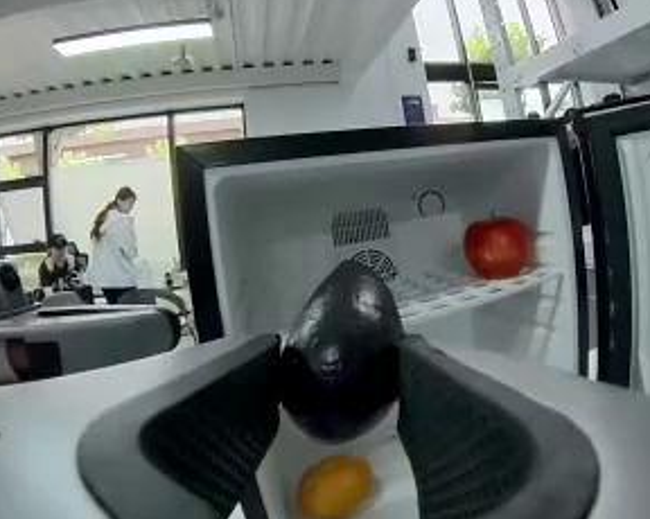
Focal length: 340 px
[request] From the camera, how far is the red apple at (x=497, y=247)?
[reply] Roughly 36cm.
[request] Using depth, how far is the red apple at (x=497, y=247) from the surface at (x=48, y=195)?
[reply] Roughly 477cm.
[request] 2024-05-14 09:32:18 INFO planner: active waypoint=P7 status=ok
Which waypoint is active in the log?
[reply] The active waypoint is P7.
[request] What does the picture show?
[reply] A gripper holds a dark, shiny, egg-shaped object in front of an open fridge, with people in the background.
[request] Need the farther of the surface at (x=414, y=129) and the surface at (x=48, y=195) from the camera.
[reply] The surface at (x=48, y=195).
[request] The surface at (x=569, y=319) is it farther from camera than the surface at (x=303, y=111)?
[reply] No.
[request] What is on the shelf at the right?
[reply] A red apple.
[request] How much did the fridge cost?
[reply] I can't tell its price from the photo.
